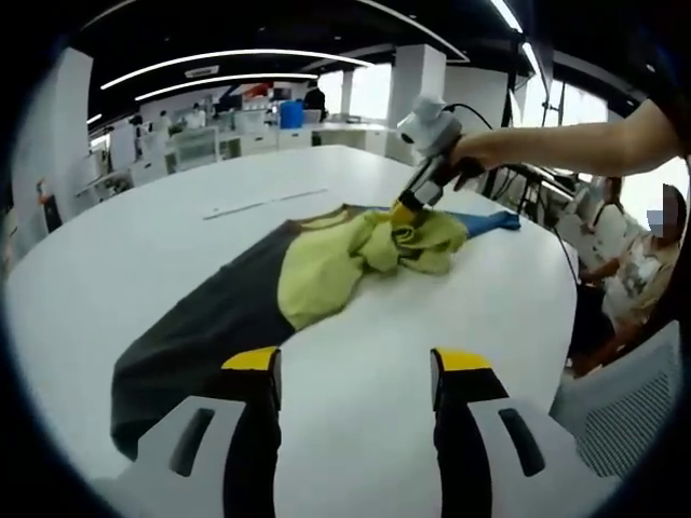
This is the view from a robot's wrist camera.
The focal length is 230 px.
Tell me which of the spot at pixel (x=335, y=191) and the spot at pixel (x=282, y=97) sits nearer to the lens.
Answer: the spot at pixel (x=335, y=191)
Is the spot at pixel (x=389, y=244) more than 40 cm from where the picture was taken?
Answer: no
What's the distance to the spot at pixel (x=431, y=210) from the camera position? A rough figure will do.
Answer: 32 cm
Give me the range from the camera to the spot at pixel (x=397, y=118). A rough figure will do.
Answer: 393 cm
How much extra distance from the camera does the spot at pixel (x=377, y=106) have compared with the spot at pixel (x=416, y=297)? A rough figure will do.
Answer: 447 cm
